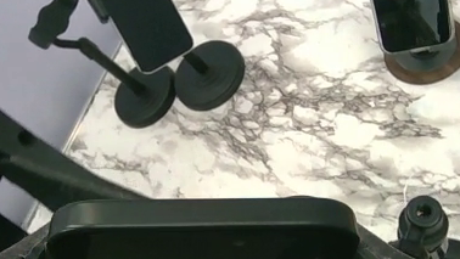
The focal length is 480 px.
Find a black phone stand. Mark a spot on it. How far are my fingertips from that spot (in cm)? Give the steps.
Where the fingertips would meet: pixel (206, 225), depth ≈ 14.9 cm
Black phone stand: pixel (144, 97), depth ≈ 73.7 cm
Forward = object depth - fingertip depth = 73.7 - 14.9 = 58.8 cm
Right of the fingertips ≈ -11.9 cm
Down from the fingertips ≈ -12.0 cm
Straight-line distance = √(forward² + right² + down²) = √(58.8² + (-11.9)² + (-12.0)²) = 61.2 cm
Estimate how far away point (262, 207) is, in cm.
10.2
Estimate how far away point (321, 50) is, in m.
0.64
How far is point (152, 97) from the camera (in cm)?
72.8
